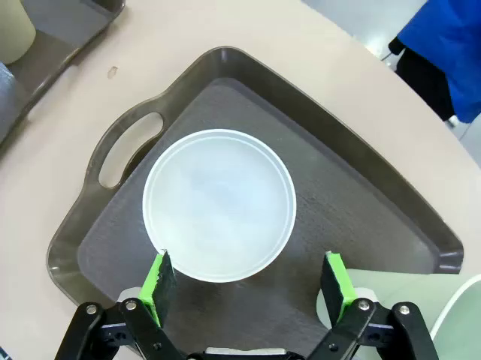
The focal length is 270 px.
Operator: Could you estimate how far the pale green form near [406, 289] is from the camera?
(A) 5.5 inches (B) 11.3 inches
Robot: A
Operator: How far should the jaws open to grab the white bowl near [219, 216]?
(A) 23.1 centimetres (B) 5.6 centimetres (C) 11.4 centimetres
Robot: C
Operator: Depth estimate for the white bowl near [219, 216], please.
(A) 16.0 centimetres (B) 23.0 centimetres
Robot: B
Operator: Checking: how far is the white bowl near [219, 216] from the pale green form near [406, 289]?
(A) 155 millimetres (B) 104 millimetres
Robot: A
